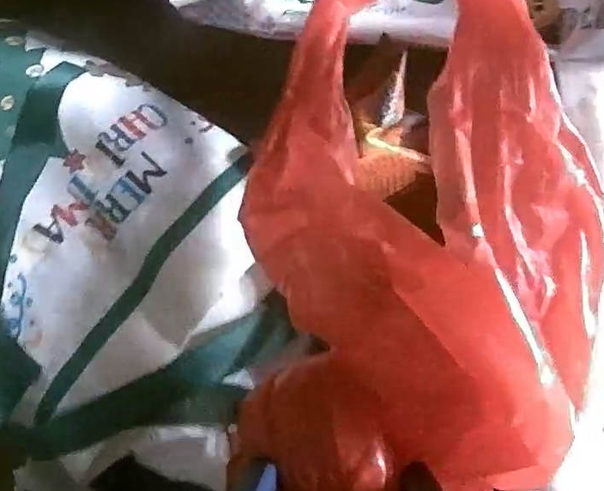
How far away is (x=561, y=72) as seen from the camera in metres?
0.15

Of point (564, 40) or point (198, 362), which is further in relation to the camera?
point (198, 362)

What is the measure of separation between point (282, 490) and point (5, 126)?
14.5 cm

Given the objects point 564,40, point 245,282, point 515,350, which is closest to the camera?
point 515,350

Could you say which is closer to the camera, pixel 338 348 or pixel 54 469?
pixel 338 348

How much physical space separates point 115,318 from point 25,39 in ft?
0.35

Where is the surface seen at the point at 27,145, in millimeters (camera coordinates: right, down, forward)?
(-87, -33, 188)

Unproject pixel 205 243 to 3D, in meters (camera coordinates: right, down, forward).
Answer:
(-0.028, -0.001, 0.181)

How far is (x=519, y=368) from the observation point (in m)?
0.11

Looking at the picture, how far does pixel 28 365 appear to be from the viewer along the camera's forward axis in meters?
0.19

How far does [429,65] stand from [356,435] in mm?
106

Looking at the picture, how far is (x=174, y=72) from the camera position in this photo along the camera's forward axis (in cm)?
22.2

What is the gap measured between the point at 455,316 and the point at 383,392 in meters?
0.02

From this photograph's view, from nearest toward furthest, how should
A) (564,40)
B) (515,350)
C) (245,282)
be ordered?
(515,350) < (564,40) < (245,282)

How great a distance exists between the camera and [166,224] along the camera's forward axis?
7.21 inches

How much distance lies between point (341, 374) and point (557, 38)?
0.10 metres

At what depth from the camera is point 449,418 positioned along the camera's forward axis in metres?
0.11

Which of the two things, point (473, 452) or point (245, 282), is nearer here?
point (473, 452)

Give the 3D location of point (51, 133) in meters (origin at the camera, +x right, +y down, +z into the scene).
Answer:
(-0.078, -0.037, 0.188)

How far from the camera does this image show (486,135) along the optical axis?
120 mm

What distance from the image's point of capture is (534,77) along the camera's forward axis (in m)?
0.12

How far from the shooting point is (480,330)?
0.11 meters

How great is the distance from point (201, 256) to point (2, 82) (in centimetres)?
9.2
